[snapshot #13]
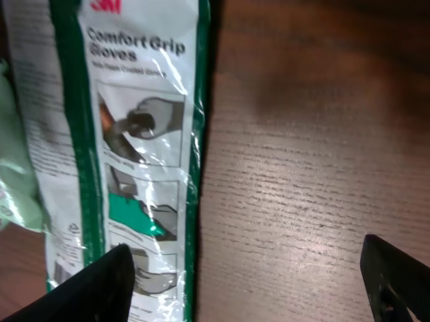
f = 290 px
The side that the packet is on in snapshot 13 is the left.
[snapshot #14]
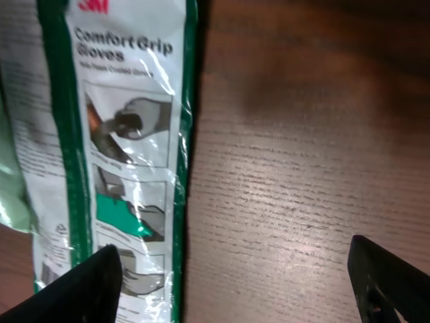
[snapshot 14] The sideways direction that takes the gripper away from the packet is right.
